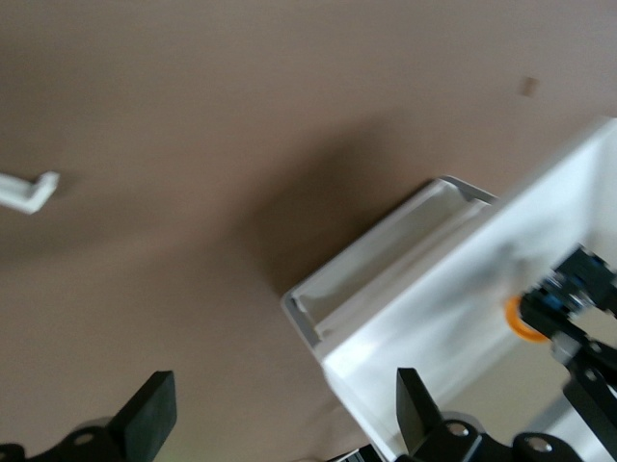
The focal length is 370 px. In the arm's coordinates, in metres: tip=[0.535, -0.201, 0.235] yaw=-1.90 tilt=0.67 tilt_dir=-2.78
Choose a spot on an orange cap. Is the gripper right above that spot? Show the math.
Orange cap: at (515, 322)
Where the gripper would land: (181, 175)
Error right in the picture ~ 0.246 m
Error up in the picture ~ -0.126 m
Picture right, in the arm's axes = (cos(yaw), sin(yaw)) = (cos(-1.90), sin(-1.90)) = (-0.323, -0.946)
Picture up, in the arm's axes = (-sin(yaw), cos(yaw)) = (0.946, -0.323)
Move = error right * picture right + error up * picture up = 0.246 * (-0.323, -0.946) + (-0.126) * (0.946, -0.323) = (-0.199, -0.192) m
Goal = tip + move = (0.535, -0.201) + (-0.199, -0.192) = (0.336, -0.393) m
Distance to move = sqrt((-0.199)**2 + (-0.192)**2) = 0.277 m
Lined up (within 0.02 m)? 0.277 >= 0.02, so no
